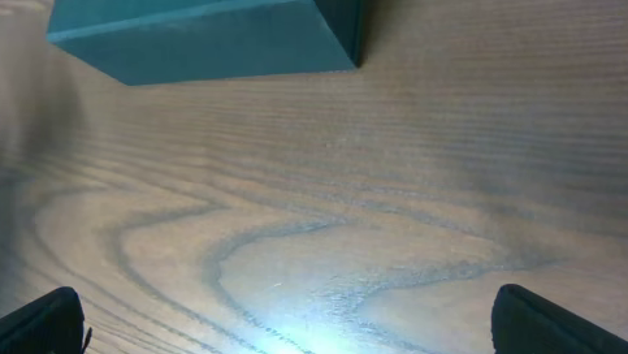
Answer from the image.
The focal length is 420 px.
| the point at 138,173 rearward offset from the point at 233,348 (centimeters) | 6.1 |
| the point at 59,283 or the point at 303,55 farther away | point at 59,283 |
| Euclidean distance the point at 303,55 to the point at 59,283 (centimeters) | 26.8 |
